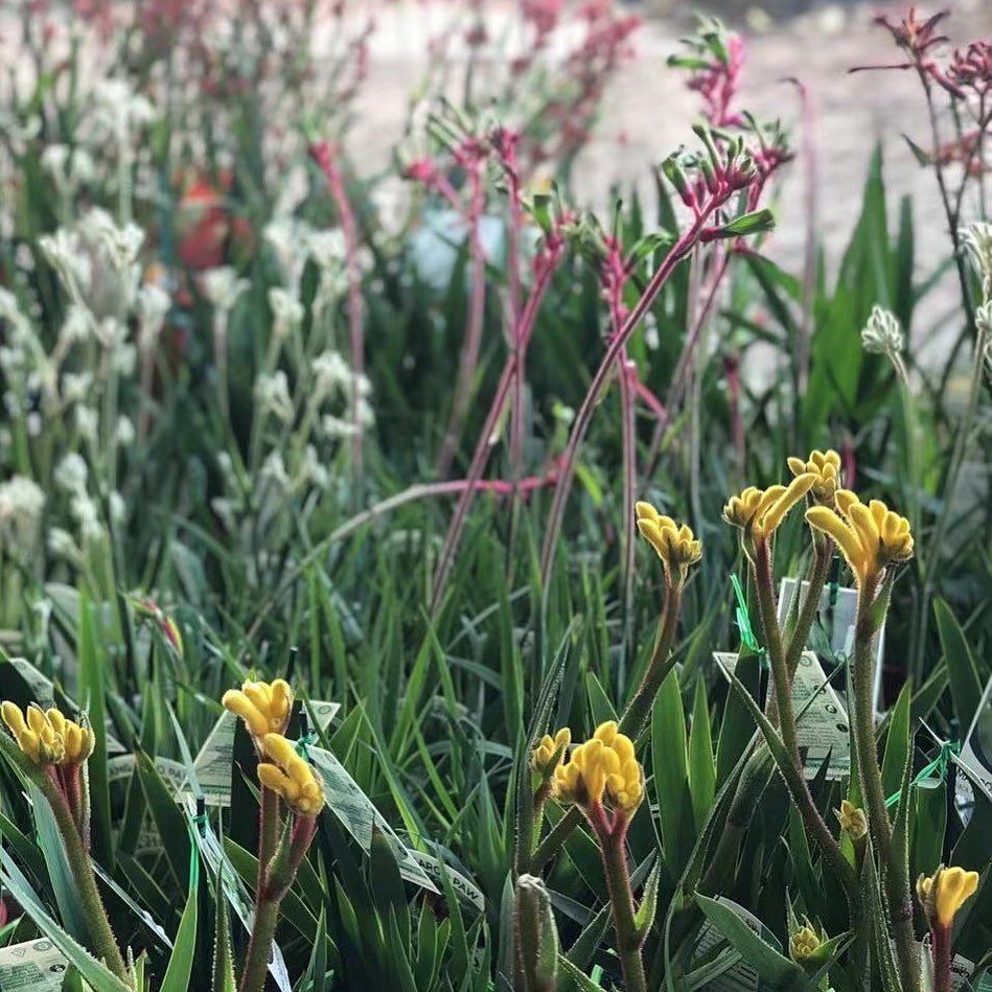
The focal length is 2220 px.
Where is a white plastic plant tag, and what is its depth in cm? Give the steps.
Pixel: (225, 753)
Endpoints: (197, 777), (336, 702)
Size in the image = sqrt((336 - 197)**2 + (777 - 702)**2) = 158 px
True size ~ 9.2 cm
Depth = focal length * true size / size in the image = 2220 * 9.2 / 158 = 129.3 cm
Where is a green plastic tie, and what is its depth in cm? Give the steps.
Pixel: (746, 624)
Endpoints: (731, 575), (762, 667)
Size in the image = sqrt((762 - 731)**2 + (667 - 575)**2) = 97 px
True size ~ 5.4 cm
Depth = focal length * true size / size in the image = 2220 * 5.4 / 97 = 123.6 cm
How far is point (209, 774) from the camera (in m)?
1.299
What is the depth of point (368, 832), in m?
1.203
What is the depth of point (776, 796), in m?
1.235
